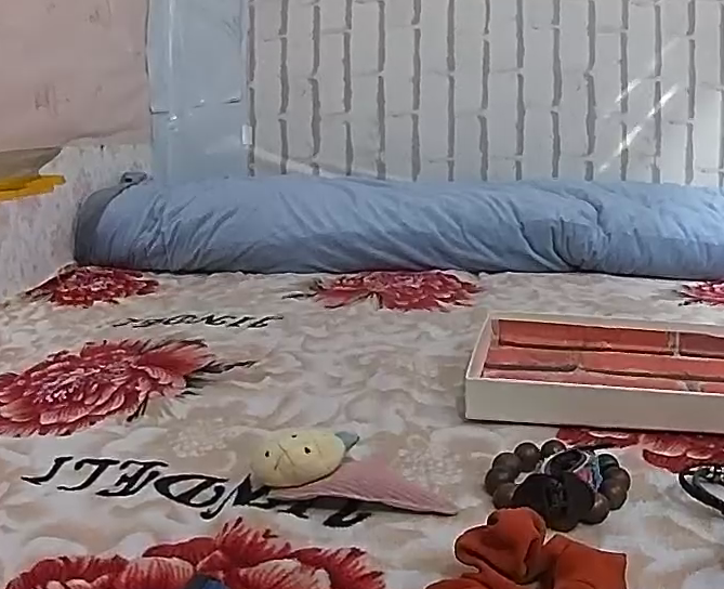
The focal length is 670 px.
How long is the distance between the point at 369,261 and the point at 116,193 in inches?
22.78

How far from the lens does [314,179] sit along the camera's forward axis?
1.32 metres

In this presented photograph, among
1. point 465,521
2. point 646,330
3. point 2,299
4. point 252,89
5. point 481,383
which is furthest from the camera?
point 252,89

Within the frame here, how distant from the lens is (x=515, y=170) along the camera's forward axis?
1534 mm

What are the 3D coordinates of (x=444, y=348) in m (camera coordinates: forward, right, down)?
(0.725, 0.089, 0.058)

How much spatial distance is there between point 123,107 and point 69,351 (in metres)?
0.87

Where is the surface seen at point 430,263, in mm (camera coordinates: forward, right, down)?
(1157, 117, -54)

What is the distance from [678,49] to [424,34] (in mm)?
599

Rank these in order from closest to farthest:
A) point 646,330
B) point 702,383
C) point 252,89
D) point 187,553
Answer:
1. point 187,553
2. point 702,383
3. point 646,330
4. point 252,89

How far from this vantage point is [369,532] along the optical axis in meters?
0.37

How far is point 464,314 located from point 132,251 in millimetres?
729

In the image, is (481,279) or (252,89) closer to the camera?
(481,279)

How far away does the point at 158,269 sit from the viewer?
1.28 meters

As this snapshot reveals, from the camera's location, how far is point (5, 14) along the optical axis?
3.387 feet

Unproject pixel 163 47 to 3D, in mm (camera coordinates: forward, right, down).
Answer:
(1589, -527, -635)

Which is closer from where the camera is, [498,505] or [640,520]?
[640,520]

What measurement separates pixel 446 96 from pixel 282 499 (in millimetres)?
1291

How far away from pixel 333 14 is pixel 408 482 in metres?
1.40

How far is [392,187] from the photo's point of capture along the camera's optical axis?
1271mm

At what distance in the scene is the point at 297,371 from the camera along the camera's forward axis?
664 mm

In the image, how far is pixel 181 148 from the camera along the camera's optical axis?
166.3cm

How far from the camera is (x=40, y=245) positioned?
3.926ft
